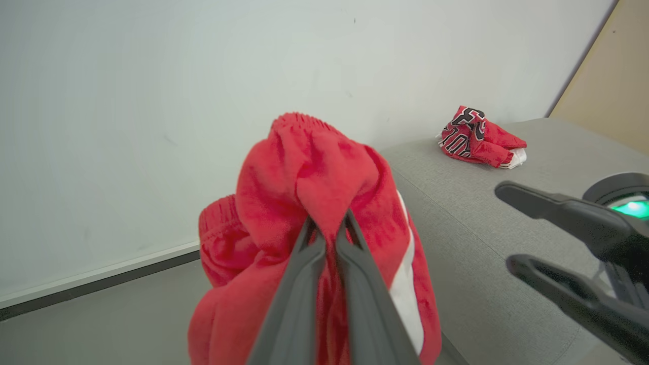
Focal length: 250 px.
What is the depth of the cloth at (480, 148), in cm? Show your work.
Real size: about 10.2 cm
Edges: (471, 162), (497, 125)
Size in the image = sqrt((497 - 471)^2 + (162 - 125)^2) = 45 px
Depth = focal length * real size / size in the image = 250 * 10.2 / 45 = 56.7 cm
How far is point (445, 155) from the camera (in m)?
0.614
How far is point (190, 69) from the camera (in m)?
0.446
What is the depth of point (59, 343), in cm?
50.3
